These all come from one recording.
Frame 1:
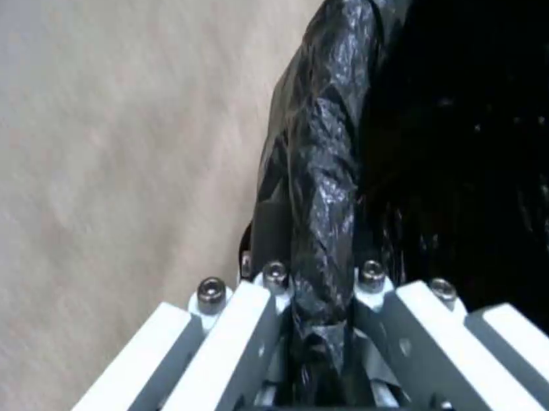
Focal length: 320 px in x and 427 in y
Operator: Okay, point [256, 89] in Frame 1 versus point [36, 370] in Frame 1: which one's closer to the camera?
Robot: point [36, 370] in Frame 1
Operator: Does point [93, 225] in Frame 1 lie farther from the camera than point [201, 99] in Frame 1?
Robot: no
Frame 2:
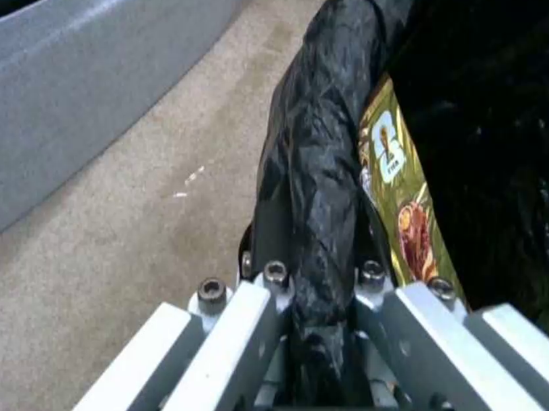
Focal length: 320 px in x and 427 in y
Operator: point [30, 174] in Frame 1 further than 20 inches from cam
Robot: no
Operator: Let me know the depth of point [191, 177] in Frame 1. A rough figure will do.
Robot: approx. 16 inches
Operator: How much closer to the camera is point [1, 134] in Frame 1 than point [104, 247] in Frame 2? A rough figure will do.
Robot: 3 inches
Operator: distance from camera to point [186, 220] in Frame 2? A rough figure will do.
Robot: approx. 19 inches
